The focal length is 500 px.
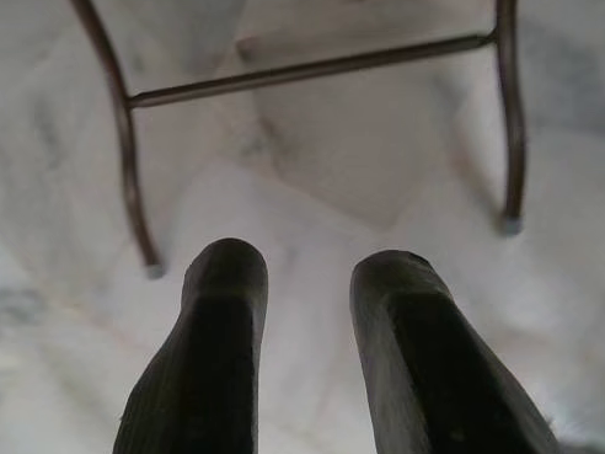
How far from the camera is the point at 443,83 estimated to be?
0.678m

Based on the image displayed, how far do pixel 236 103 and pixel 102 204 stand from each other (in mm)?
241

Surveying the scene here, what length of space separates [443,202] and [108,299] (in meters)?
0.471

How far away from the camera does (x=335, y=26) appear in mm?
726

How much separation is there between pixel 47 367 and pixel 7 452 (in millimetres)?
141

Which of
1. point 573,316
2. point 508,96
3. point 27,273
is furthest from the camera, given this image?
point 27,273

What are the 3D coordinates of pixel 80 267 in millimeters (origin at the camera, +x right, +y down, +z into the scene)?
(-318, 58, 701)

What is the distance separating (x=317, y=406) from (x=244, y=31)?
0.539 m

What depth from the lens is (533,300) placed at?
24.75 inches

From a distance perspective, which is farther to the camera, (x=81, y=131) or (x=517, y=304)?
(x=81, y=131)

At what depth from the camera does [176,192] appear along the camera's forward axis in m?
0.699

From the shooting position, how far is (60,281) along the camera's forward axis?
0.703 meters

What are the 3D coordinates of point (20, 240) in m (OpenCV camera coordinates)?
(-0.423, 0.020, 0.728)

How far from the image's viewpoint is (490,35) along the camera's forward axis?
21.26 inches

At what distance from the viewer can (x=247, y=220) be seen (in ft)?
2.236

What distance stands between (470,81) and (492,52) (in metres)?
0.049

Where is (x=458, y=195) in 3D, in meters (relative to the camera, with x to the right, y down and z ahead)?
(0.197, -0.040, 0.653)

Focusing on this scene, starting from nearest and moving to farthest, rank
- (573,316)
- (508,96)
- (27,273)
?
1. (508,96)
2. (573,316)
3. (27,273)

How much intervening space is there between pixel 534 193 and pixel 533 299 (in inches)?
5.17

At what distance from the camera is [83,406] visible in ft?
2.218

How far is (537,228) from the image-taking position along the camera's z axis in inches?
25.09
